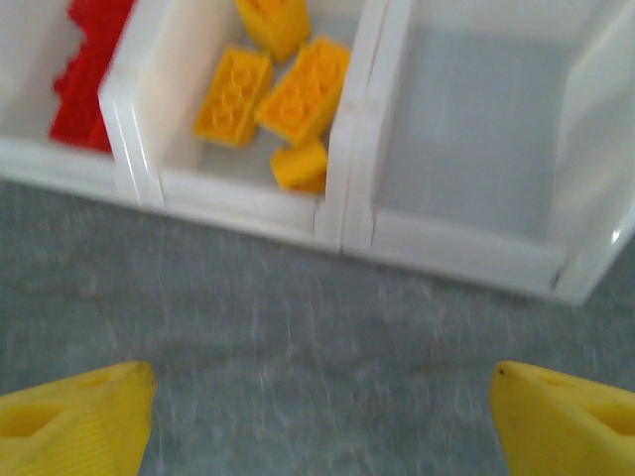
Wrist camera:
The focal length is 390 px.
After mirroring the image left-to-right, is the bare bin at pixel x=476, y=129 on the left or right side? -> left
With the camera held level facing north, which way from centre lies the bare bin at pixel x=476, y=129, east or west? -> east
